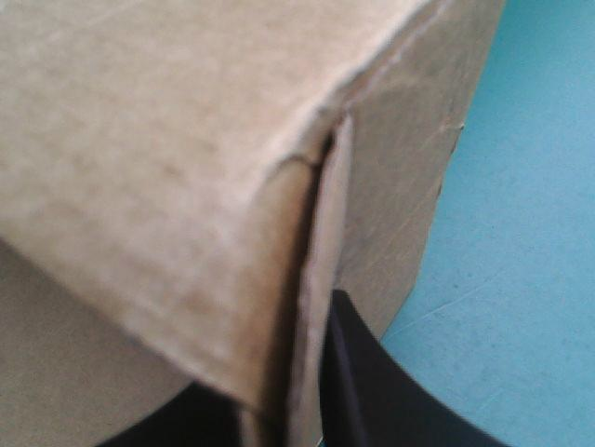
Relative to the camera, the surface at (x=380, y=386) sits at a depth of 8 centimeters.
Relative to the camera, the surface at (x=293, y=340) sits at a depth of 8 centimeters.
Relative to the camera, the surface at (x=588, y=239) sits at a depth of 24 centimeters.
Relative to the camera, the surface at (x=475, y=113) sits at a depth of 28 centimeters.
Relative to the camera, the surface at (x=532, y=34) sits at a depth of 30 centimeters.
